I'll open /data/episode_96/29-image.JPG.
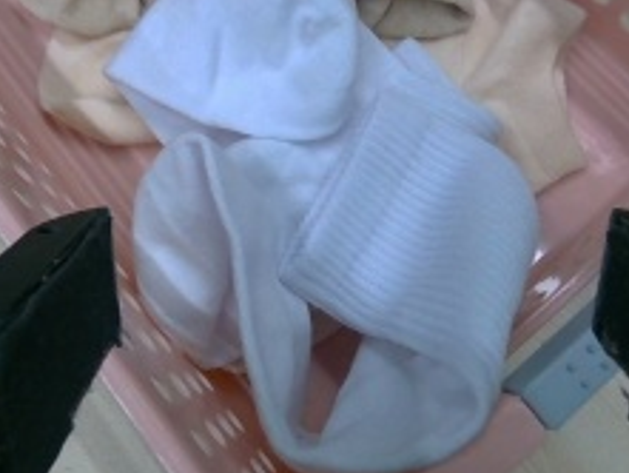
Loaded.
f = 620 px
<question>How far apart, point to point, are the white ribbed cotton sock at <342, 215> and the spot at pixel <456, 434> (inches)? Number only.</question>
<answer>3.0</answer>
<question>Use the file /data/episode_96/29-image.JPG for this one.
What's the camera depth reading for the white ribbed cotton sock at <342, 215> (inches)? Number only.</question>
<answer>7.3</answer>
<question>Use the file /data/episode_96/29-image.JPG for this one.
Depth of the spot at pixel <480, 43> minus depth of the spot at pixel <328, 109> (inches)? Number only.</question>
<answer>1.5</answer>
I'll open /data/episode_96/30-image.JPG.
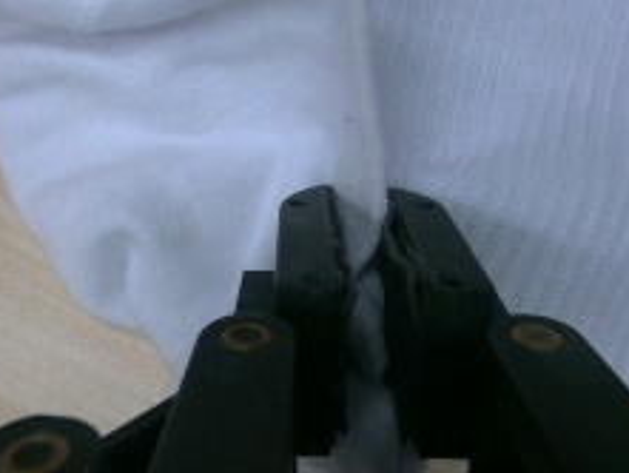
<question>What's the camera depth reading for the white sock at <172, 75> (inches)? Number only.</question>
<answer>3.8</answer>
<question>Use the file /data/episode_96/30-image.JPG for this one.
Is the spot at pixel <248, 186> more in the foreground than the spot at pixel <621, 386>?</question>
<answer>no</answer>
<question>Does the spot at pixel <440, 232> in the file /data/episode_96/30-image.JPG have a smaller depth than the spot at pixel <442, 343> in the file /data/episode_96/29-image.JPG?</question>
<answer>yes</answer>
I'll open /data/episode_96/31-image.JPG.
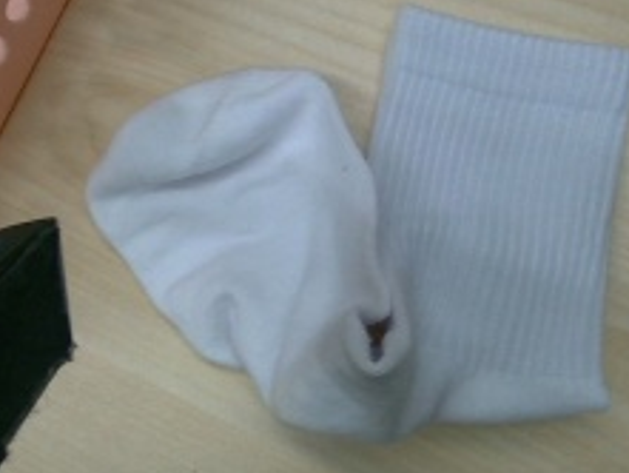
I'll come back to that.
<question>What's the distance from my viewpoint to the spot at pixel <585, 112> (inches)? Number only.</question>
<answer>7.2</answer>
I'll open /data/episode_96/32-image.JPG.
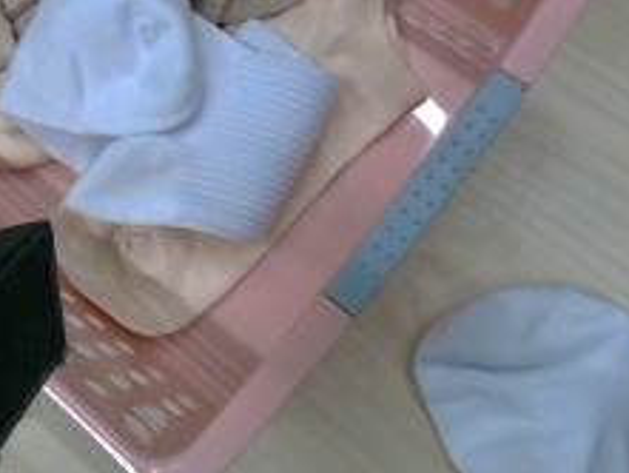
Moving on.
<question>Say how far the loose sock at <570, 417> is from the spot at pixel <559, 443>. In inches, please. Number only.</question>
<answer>0.4</answer>
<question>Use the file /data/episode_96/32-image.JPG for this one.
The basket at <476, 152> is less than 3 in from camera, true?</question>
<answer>no</answer>
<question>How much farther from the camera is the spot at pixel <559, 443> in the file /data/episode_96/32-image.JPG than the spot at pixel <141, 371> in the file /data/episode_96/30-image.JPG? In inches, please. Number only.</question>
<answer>4.6</answer>
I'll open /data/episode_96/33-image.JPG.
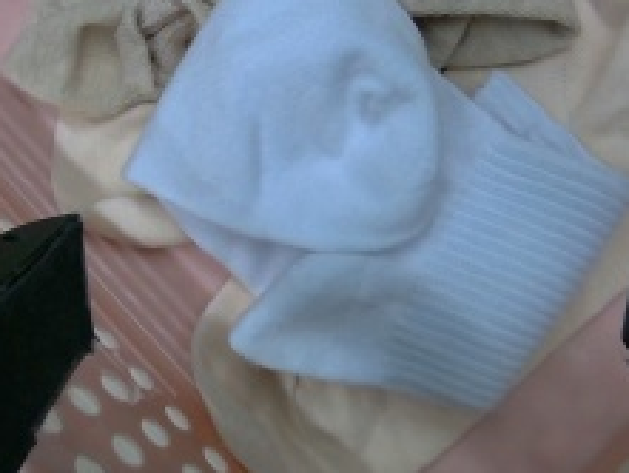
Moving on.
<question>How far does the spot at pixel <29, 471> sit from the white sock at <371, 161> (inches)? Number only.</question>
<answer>3.8</answer>
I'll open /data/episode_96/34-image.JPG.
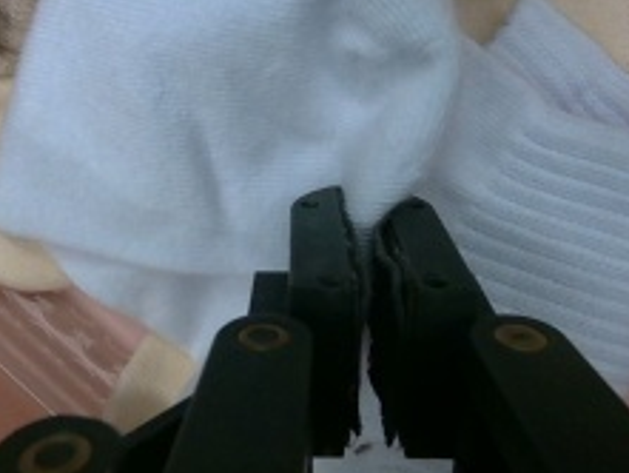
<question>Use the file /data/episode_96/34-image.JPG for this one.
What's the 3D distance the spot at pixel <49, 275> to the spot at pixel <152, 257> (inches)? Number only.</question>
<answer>1.7</answer>
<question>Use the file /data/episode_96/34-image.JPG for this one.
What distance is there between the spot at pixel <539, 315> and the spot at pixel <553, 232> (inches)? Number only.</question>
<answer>0.5</answer>
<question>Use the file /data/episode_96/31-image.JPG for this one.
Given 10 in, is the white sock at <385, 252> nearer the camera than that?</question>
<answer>yes</answer>
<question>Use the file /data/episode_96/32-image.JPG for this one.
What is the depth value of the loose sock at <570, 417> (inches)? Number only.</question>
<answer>9.2</answer>
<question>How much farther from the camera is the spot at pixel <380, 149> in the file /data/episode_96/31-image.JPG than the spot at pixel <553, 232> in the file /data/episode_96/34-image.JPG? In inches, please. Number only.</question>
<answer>3.5</answer>
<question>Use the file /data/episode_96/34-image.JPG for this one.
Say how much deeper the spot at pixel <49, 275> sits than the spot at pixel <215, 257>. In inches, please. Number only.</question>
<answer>1.3</answer>
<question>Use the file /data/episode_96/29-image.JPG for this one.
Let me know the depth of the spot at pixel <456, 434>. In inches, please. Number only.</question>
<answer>5.1</answer>
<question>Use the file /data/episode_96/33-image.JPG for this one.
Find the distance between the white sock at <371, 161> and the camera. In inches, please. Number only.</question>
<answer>5.9</answer>
